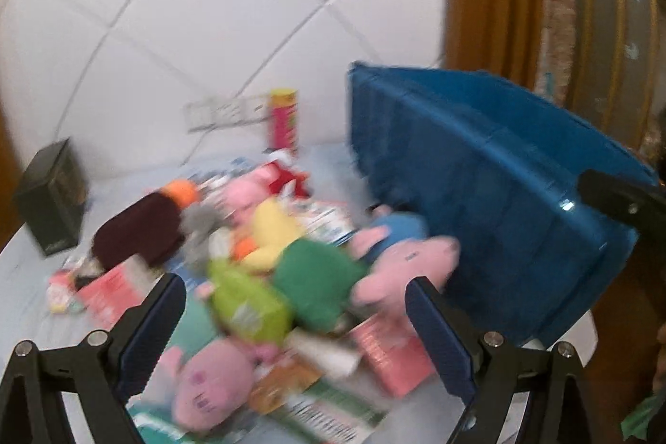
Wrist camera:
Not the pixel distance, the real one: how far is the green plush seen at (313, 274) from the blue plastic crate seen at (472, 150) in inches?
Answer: 9 in.
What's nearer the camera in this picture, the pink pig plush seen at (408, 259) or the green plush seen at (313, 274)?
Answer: The pink pig plush.
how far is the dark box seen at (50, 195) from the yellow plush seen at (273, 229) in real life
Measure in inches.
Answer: 19 in.
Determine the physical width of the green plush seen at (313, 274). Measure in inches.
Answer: 4 in.
